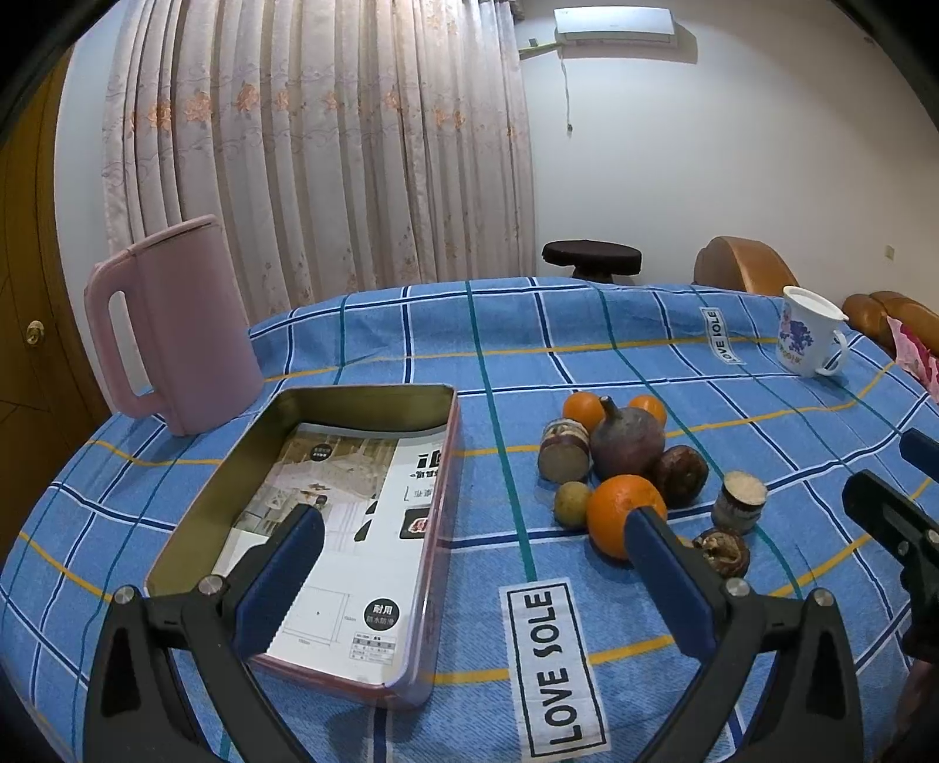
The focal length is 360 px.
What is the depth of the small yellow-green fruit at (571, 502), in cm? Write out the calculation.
True size ~ 2.8 cm
Edges: (566, 529), (576, 481)
Apparent size = sqrt((576 - 566)**2 + (529 - 481)**2) = 49 px
Distance from the camera = focal length * true size / apparent size = 360 * 2.8 / 49 = 20.6 cm
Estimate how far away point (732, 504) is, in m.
0.167
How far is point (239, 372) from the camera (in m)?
0.330
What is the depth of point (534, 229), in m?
2.409
